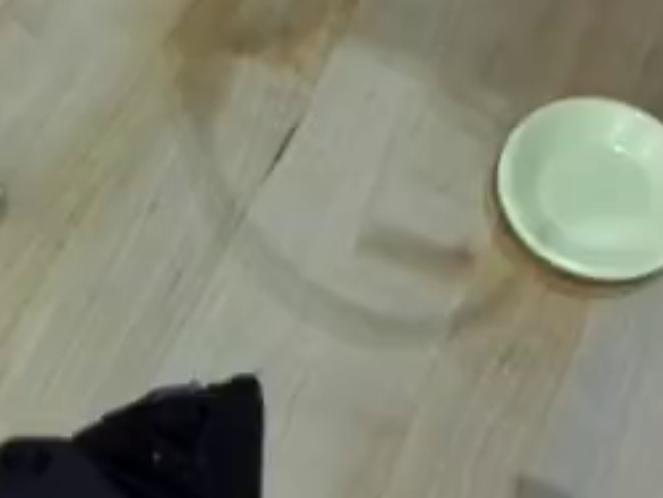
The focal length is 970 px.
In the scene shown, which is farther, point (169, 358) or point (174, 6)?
point (174, 6)

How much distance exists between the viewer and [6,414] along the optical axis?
339mm

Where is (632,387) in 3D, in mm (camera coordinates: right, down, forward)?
(112, 52, 366)

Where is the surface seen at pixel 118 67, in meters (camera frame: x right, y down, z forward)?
(-0.089, -0.075, 0.408)

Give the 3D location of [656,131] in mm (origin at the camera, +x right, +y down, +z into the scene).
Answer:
(129, -46, 402)

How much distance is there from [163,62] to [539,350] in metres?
0.19

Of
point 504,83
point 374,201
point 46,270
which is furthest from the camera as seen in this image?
point 504,83

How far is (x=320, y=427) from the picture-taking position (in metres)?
0.35

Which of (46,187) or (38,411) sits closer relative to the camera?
(38,411)

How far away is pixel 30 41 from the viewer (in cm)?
41.0

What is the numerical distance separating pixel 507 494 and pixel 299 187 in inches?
5.61

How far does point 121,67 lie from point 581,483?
0.25m

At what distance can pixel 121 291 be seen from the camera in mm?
364

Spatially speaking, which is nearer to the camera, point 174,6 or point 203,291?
point 203,291

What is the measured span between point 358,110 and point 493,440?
0.15 metres

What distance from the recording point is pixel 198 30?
16.50 inches

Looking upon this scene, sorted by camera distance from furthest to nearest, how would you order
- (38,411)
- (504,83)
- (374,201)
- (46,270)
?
(504,83) → (374,201) → (46,270) → (38,411)

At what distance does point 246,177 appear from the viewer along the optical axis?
1.282 feet

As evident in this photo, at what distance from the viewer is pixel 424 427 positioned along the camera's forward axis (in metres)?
0.35

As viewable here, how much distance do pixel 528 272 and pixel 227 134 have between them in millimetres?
132

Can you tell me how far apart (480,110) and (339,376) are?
0.13 m

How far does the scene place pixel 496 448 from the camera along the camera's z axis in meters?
0.35

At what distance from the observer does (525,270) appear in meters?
0.38
